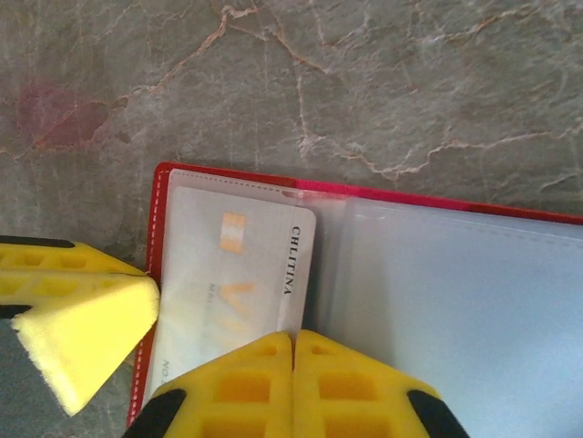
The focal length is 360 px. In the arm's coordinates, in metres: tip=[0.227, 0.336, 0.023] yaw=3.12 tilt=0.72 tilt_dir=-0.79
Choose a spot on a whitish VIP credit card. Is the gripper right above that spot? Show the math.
Whitish VIP credit card: pixel (238, 253)
Spot straight below the gripper: (302, 346)
Gap right in the image ≈ -0.020 m
Gap up in the image ≈ 0.025 m
Image right, in the arm's axes = (cos(yaw), sin(yaw)) = (cos(3.12), sin(3.12)) = (-1.000, 0.022)
Image up, in the arm's axes = (-sin(yaw), cos(yaw)) = (-0.022, -1.000)
Move = gap right × image right + gap up × image up = -0.020 × (-1.000, 0.022) + 0.025 × (-0.022, -1.000) = (0.019, -0.025) m
Goal = tip + move = (0.227, 0.336) + (0.019, -0.025) = (0.246, 0.311) m
Distance to move = √(0.019² + (-0.025)²) = 0.031 m
Lined up (within 0.02 m)? 0.031 ≥ 0.02, so no
